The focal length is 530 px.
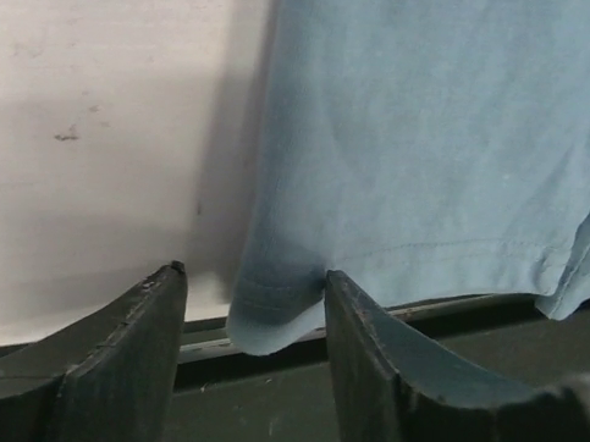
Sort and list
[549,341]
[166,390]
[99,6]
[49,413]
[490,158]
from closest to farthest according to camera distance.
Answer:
[49,413] → [99,6] → [166,390] → [490,158] → [549,341]

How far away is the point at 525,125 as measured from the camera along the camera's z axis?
162mm

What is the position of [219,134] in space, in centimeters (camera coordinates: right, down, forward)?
(-1.9, -2.1, 12.9)

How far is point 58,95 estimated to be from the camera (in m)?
0.11

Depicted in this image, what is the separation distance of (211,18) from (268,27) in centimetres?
1.3

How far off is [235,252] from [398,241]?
0.05 m

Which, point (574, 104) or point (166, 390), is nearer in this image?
point (166, 390)

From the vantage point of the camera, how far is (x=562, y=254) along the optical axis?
0.661 ft

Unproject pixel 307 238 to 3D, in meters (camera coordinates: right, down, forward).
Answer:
(0.003, 0.005, 0.148)

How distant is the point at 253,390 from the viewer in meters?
0.20

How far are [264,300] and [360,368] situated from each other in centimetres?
6.6

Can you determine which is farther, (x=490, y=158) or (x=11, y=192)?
(x=490, y=158)

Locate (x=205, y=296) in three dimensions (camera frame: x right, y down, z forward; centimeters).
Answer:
(-2.7, 2.3, 15.9)

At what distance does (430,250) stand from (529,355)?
0.14m

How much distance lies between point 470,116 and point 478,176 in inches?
0.87

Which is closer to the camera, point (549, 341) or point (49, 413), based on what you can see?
point (49, 413)

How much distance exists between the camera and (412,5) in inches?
4.93

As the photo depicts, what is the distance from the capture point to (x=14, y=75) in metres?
0.10

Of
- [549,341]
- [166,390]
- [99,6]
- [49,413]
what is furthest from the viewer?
[549,341]

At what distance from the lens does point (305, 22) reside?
0.381 feet

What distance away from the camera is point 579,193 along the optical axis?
0.19 m

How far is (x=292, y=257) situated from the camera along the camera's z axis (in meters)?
0.15

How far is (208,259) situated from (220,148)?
3.6cm
